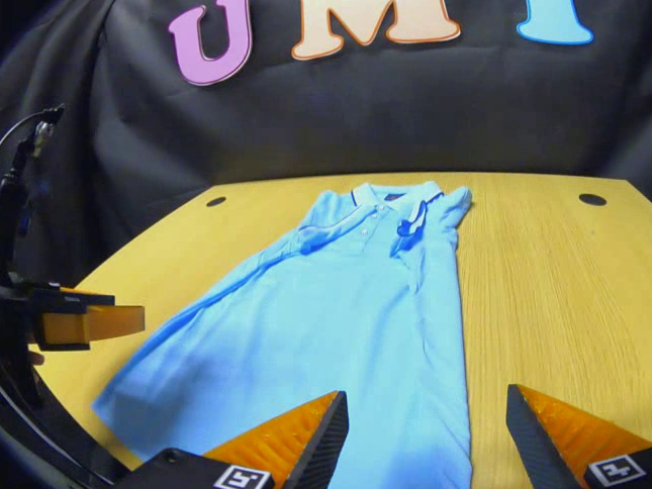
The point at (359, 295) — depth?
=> 35.4 cm.
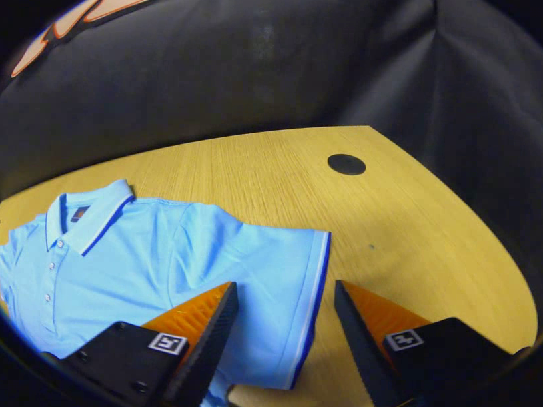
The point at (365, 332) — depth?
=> 7.6 cm.
